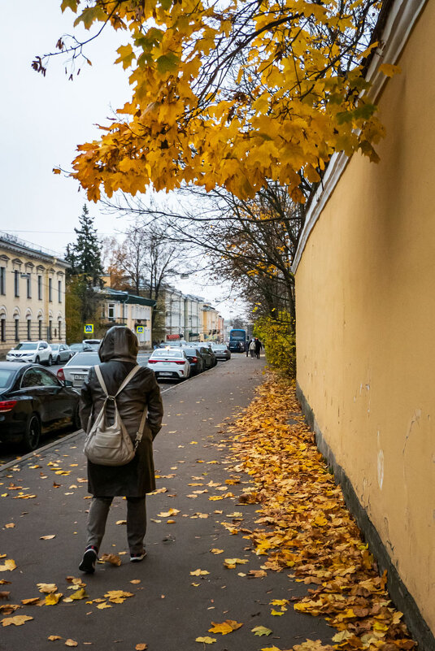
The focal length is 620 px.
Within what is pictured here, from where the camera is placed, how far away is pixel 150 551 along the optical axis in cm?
516

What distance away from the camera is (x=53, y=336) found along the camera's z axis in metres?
63.3

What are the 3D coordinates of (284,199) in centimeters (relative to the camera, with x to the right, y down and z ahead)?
(195, -369, 1806)

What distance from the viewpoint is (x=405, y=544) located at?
3.60 m

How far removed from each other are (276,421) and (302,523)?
688 centimetres

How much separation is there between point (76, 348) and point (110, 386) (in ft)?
151

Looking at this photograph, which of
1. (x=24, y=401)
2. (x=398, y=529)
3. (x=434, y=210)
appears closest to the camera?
(x=434, y=210)

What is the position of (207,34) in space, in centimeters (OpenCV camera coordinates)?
(-7, -207, 439)

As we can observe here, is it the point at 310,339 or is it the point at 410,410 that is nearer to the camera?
the point at 410,410

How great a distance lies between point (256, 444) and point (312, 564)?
5.30 metres

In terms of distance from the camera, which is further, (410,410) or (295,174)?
(295,174)

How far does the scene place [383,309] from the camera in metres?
4.26

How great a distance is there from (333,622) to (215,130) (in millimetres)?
3600

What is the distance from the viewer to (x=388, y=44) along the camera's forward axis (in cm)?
396

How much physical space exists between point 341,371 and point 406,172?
3.36 metres

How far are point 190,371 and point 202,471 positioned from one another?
24.2m

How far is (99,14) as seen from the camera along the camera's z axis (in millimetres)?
3604

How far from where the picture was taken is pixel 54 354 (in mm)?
45281

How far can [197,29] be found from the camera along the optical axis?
4418 mm

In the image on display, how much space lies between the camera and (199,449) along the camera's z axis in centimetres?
996

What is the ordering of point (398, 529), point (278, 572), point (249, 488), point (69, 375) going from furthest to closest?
1. point (69, 375)
2. point (249, 488)
3. point (278, 572)
4. point (398, 529)

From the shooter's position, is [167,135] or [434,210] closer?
[434,210]

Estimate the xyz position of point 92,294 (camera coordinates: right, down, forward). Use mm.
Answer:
(-15083, -3722, 74250)
